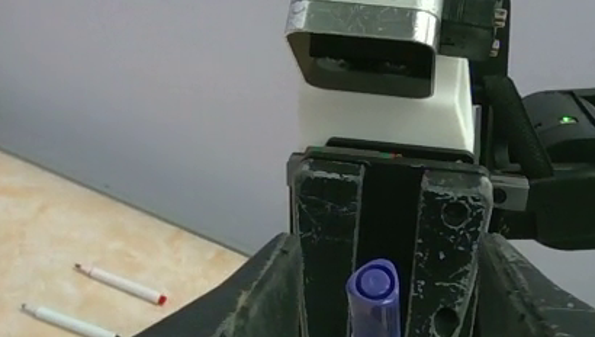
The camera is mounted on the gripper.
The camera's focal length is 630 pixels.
The spot at 227,202 — depth? (in centimeters) Format: JSON
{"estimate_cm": 76.7}
The spot at 45,240 — depth? (in centimeters) Format: JSON
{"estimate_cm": 62.8}
The spot at 425,141 — depth? (in centimeters) Format: JSON
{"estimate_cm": 20.4}
